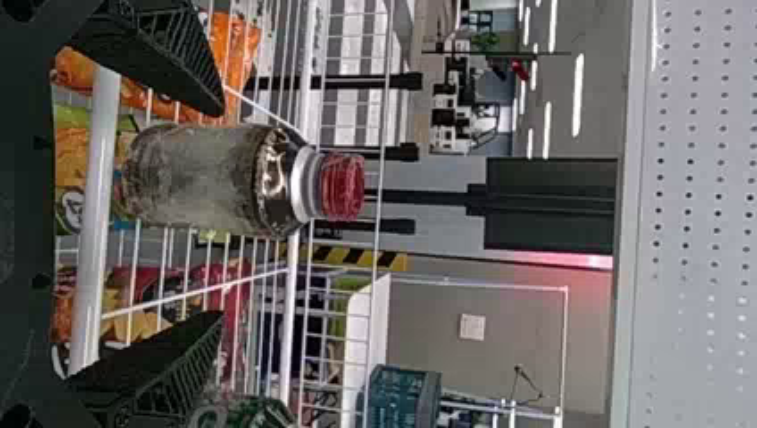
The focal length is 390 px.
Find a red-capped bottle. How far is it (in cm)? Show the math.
Pixel: (215, 179)
Edges: (237, 235), (250, 123)
Span in pixels = sqrt((250 - 237)^2 + (235 - 123)^2) = 113 px
Physical span ≈ 6.2 cm
Depth = focal length * physical span / span in pixels = 390 * 6.2 / 113 = 21.4 cm
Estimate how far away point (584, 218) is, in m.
1.309
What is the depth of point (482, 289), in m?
2.000
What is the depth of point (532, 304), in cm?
192.4
